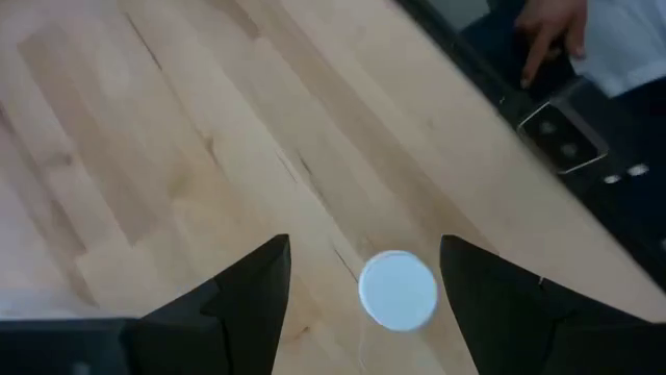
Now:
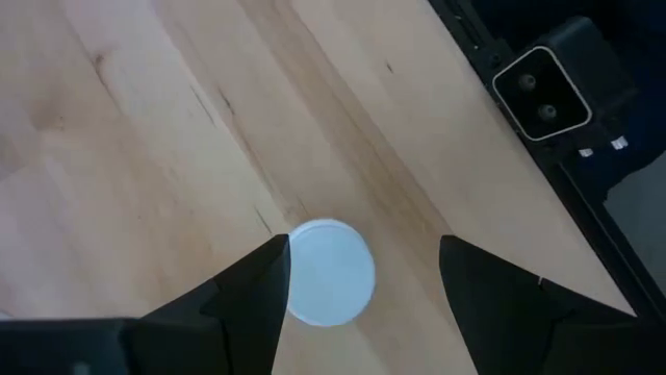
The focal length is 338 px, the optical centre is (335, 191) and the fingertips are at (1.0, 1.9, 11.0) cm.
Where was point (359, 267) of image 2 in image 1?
[422, 286]
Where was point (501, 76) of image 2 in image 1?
[525, 123]
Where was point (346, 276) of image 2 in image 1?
[414, 290]
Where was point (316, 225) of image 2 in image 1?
[384, 256]
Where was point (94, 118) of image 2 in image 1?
[208, 185]
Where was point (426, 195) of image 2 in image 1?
[474, 227]
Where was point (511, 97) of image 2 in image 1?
[538, 138]
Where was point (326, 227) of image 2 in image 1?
[391, 257]
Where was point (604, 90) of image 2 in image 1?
[615, 130]
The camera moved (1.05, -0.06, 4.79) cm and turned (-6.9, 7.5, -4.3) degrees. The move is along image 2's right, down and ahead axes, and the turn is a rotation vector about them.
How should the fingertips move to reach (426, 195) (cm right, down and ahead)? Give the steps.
Match in image 1: (474, 227)
Lens distortion: small
With the camera's turn undone = (474, 227) rotated by (6.9, -7.5, 4.3) degrees = (422, 194)
Disparity in x = 422 − 426 = -4 px, too small to triangulate
Estimated depth ≈ 20.0 cm
Right of the camera = (x − centre x) × depth ÷ focal length = (426 − 335) × 20.0 ÷ 338 = 5.4 cm
Down from the camera = (y − centre y) × depth ÷ focal length = (195 − 191) × 20.0 ÷ 338 = 0.2 cm
Offset = (right, down, depth) − fingertips = (5.4, 0.2, 20.0) − (1.0, 1.9, 11.0) = (4.4, -1.7, 9.0) cm
Between the fingers? no
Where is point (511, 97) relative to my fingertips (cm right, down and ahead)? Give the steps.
Match in image 1: (538, 138)
Lens distortion: small
With the camera's turn undone = (538, 138) rotated by (6.9, -7.5, 4.3) degrees = (490, 114)
Disparity in x = 490 − 511 = -21 px
Pixels from centre = 490 − 335 = 155 px
Depth = (focal length × move right − pixels from centre × move ahead) ÷ disparity = (338 × 1.05 − 155 × 4.79) ÷ (-21) = (354.9 − 742.45) ÷ (-21) = -387.55 ÷ (-21) = 18.5 cm
Right of the camera = (x − centre x) × depth ÷ focal length = (511 − 335) × 18.5 ÷ 338 = 9.6 cm
Down from the camera = (y − centre y) × depth ÷ focal length = (97 − 191) × 18.5 ÷ 338 = -5.1 cm
Offset = (right, down, depth) − fingertips = (9.6, -5.1, 18.5) − (1.0, 1.9, 11.0) = (8.6, -7.0, 7.5) cm
Between the fingers? no
